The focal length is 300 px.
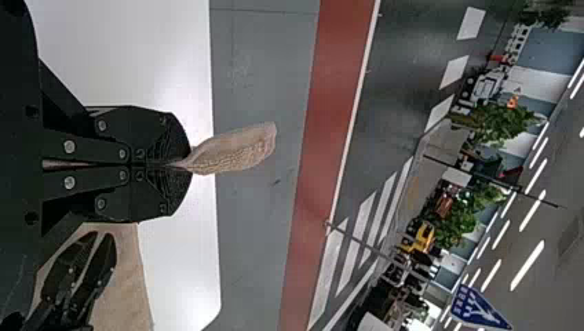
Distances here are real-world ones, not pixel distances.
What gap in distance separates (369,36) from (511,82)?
12.493m

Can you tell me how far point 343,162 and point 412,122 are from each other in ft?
8.109

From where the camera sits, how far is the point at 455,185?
11347mm

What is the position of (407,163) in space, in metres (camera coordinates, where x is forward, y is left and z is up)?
(6.198, -2.390, 0.017)

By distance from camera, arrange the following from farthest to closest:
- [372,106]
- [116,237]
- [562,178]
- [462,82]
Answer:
[462,82], [562,178], [372,106], [116,237]

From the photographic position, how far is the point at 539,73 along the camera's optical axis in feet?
37.531

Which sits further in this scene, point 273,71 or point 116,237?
point 273,71

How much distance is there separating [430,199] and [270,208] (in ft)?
33.226

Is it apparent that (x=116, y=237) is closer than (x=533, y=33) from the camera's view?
Yes

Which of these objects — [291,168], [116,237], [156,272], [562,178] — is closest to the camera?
[116,237]

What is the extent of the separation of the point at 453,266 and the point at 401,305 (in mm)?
4667

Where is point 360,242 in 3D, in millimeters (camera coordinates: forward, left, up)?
(3429, -783, -894)

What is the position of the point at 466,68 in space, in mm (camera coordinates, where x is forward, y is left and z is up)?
(7360, -4330, 2386)

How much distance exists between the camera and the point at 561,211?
527.7 cm

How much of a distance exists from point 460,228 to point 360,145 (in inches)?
316.15

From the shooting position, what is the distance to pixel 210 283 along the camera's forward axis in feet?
2.708

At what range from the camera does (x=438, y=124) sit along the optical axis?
286.03 inches

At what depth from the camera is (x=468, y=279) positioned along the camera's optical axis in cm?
1194.8

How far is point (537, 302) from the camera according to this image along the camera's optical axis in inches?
172.30

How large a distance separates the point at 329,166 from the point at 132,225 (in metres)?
2.680

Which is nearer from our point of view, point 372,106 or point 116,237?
point 116,237

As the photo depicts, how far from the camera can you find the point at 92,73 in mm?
412

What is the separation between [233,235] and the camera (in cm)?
223.0
